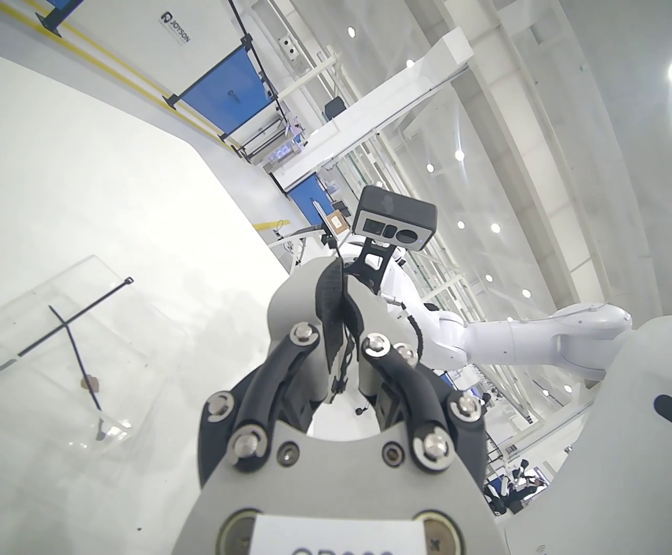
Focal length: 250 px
range to the surface at x=321, y=42 (m) ... 4.50
the surface at x=220, y=122 depth (m) ... 3.60
estimated depth of the surface at x=570, y=32 (m) ... 2.28
which farther the surface at x=203, y=38 or the surface at x=397, y=388 ... surface at x=203, y=38
distance from camera to the surface at x=138, y=232 (m) ... 0.29
the surface at x=197, y=201 depth from viewpoint (m) ... 0.48
